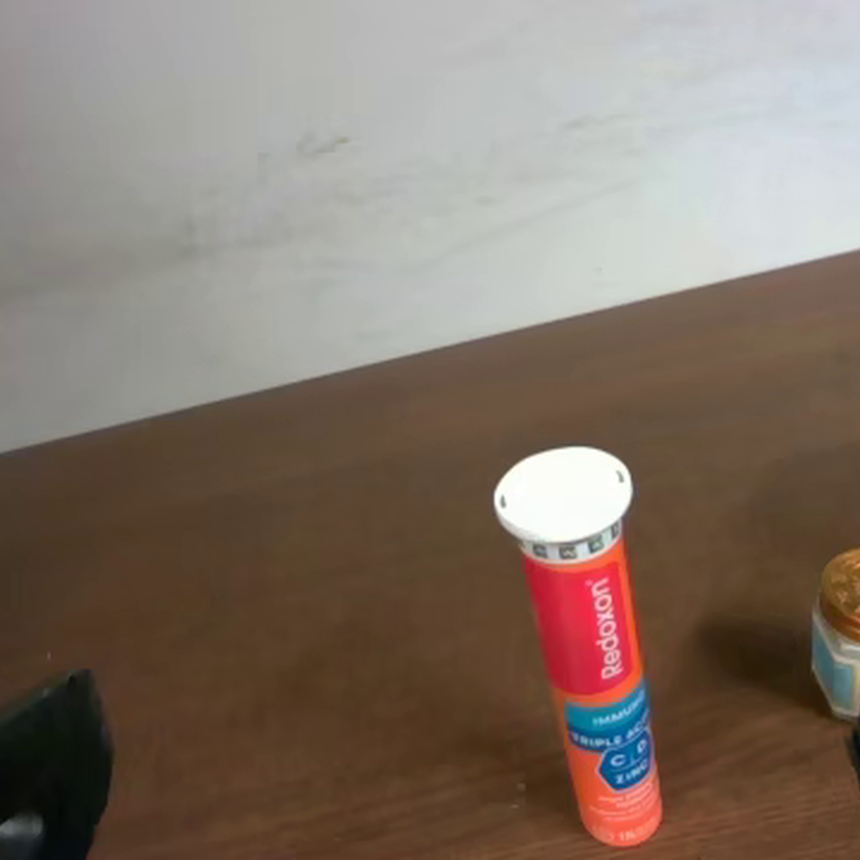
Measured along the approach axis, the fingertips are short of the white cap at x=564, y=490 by 3 in.
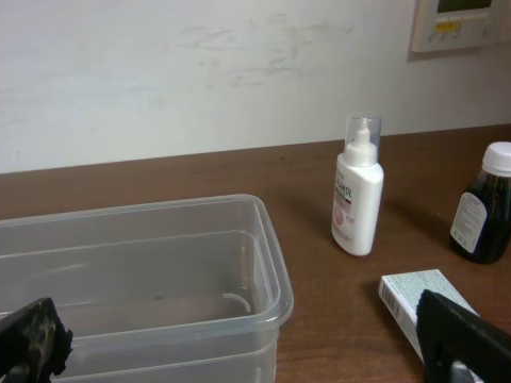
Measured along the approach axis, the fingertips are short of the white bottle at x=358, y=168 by 9 in.
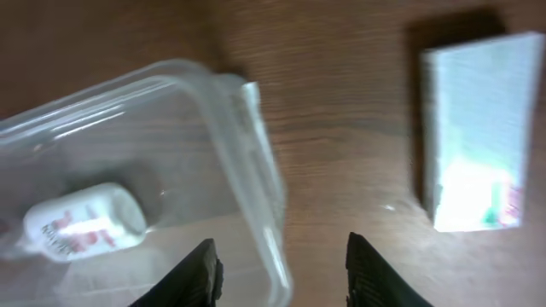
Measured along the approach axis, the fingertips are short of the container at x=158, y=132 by 6 in.
